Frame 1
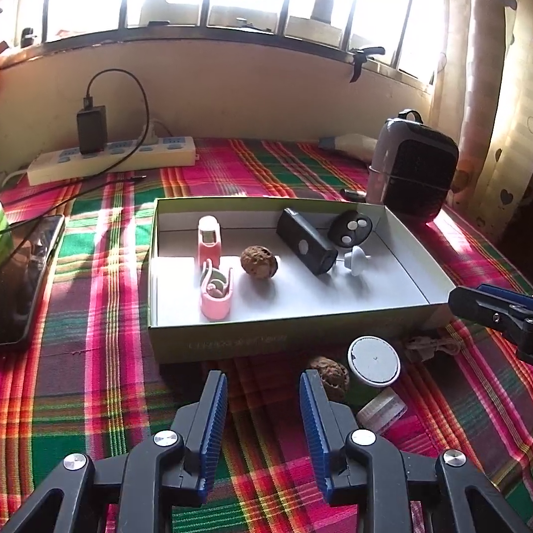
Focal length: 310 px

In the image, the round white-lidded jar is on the right.
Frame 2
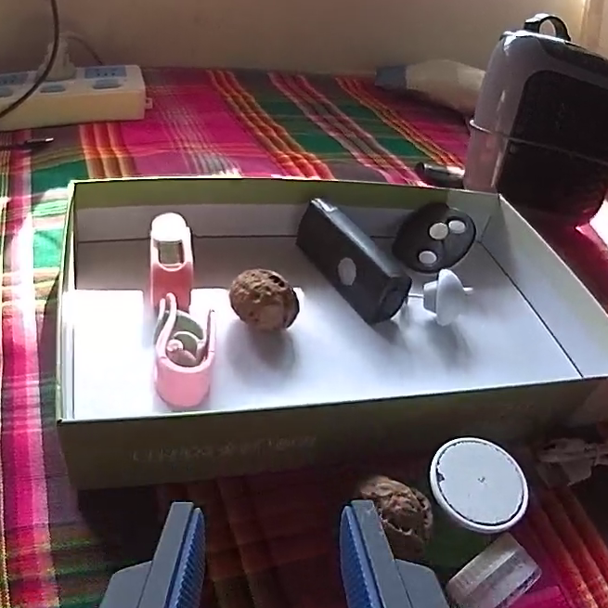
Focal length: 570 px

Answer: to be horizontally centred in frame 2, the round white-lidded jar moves left.
